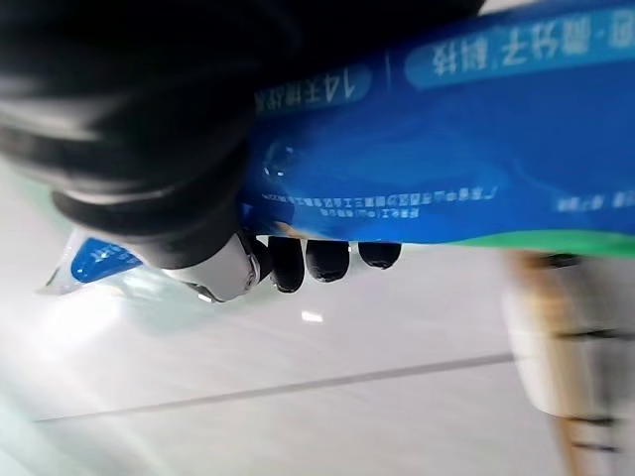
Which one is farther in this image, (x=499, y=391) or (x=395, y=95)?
(x=499, y=391)

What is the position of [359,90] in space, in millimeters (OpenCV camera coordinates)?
(12, -34, 67)

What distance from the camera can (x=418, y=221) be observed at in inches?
3.20

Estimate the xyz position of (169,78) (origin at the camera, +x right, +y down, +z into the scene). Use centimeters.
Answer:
(-2.0, -2.7, 4.8)

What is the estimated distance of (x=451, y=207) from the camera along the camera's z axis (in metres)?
0.075

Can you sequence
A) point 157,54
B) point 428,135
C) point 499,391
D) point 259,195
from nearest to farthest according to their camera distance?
point 157,54
point 428,135
point 259,195
point 499,391

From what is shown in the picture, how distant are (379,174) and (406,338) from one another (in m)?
0.468

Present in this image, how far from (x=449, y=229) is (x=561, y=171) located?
0.025m

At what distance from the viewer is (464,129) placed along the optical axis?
6.4 cm

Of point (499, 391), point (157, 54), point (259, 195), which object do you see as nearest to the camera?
point (157, 54)

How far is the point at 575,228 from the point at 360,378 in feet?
1.787

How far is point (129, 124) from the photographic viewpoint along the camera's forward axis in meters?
0.051

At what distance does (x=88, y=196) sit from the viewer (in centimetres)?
6.1

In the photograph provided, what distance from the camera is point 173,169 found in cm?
6.0

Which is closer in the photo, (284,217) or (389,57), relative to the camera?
(389,57)

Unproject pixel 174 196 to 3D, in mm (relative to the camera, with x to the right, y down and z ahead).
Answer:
(-27, -12, 66)

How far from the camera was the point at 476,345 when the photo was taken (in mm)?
462

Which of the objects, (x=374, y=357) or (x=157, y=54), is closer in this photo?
(x=157, y=54)

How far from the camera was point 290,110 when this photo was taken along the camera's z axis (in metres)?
0.074

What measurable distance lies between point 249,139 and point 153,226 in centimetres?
3.2

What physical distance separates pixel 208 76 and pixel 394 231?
0.058 metres

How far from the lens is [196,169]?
64 millimetres

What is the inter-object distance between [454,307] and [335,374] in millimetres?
247
